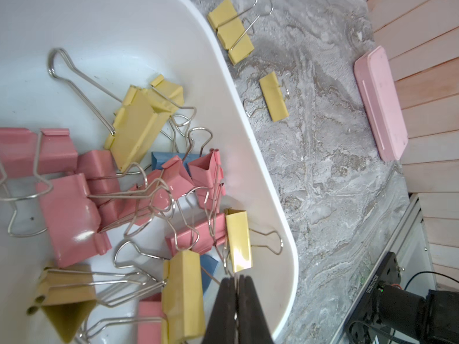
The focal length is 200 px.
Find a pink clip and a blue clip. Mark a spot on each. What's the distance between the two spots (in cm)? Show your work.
Pink clip: at (72, 219), depth ≈ 11.2 cm
Blue clip: at (209, 264), depth ≈ 17.8 cm
Difference in the image plane ≈ 8.7 cm
Depth difference = 17.8 − 11.2 = 6.6 cm
Straight-line distance = √(difference in the image plane² + depth difference²) = √(8.7² + 6.6²) = 10.9 cm
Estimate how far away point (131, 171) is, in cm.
15.3
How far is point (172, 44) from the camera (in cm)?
13.4
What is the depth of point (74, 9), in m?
0.100
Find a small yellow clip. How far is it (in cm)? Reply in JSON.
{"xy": [181, 293], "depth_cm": 13.3}
